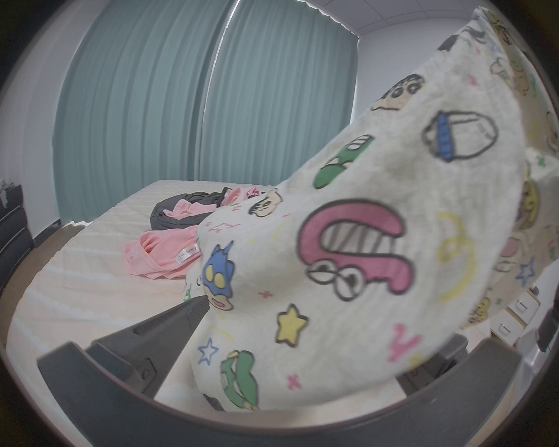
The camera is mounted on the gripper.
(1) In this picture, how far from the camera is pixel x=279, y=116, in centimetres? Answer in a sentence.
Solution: Pixel x=279, y=116 lies at roughly 126.7 centimetres from the camera.
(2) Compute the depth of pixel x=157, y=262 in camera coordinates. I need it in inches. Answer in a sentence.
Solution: Pixel x=157, y=262 is at a depth of 6.9 inches.
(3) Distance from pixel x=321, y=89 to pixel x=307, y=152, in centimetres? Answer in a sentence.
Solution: The actual distance between pixel x=307, y=152 and pixel x=321, y=89 is close to 76.5 centimetres.
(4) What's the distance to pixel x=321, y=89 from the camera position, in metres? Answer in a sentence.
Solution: The depth of pixel x=321, y=89 is 1.293 metres.
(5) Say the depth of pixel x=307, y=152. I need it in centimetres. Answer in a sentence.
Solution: The depth of pixel x=307, y=152 is 156.9 centimetres.
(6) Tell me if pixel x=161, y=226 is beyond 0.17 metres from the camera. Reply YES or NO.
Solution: YES
